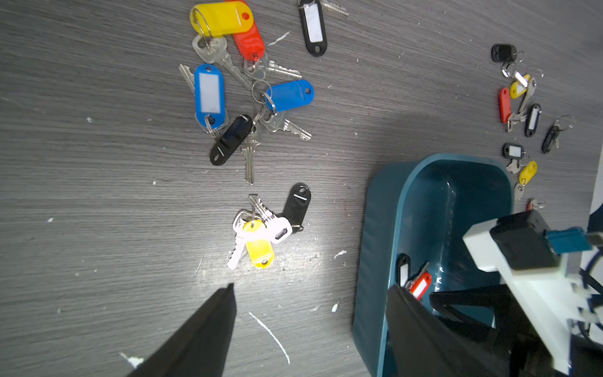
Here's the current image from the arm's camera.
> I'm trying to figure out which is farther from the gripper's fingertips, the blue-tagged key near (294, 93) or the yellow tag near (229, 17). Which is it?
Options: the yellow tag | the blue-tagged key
the yellow tag
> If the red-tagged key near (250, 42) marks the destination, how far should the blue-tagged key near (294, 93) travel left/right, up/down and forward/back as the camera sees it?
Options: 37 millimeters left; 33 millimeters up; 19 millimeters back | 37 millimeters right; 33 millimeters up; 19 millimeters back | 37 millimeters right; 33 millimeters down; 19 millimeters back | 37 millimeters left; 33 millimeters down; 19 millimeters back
37 millimeters left; 33 millimeters up; 19 millimeters back
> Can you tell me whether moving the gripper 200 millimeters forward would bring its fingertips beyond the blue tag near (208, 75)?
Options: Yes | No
Yes
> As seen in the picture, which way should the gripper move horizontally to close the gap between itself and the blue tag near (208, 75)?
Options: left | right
left
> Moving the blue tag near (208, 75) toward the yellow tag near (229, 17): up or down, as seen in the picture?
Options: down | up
up
